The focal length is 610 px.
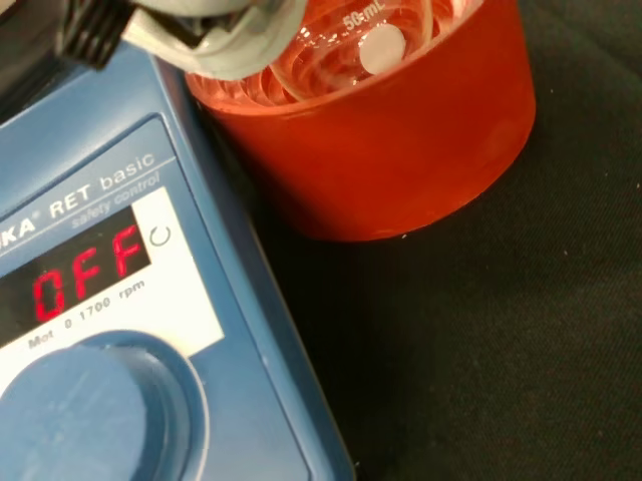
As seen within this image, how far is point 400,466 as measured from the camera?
0.433ft

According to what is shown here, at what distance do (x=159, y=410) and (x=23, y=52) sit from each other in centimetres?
12.0

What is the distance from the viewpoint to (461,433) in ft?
0.430

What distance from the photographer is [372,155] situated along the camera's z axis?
0.497ft

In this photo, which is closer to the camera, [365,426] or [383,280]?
[365,426]

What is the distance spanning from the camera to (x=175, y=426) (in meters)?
0.108

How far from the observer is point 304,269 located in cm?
17.8

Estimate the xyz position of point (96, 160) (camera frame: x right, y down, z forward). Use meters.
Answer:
(-0.053, -0.019, 0.145)

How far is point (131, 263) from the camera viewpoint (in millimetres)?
130

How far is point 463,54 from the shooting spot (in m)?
0.143

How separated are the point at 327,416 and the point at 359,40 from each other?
0.098 m

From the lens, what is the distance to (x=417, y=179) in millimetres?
159

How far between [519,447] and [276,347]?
0.054 meters

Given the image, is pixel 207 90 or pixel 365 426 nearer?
pixel 365 426

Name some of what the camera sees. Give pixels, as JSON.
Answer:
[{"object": "red ribbed ring stand", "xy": [401, 150]}]

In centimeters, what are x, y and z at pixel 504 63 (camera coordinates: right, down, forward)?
(4.6, -4.5, 15.6)

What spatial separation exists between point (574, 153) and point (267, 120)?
0.275 ft

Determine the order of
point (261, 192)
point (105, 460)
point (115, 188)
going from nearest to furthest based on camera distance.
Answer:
point (105, 460)
point (115, 188)
point (261, 192)
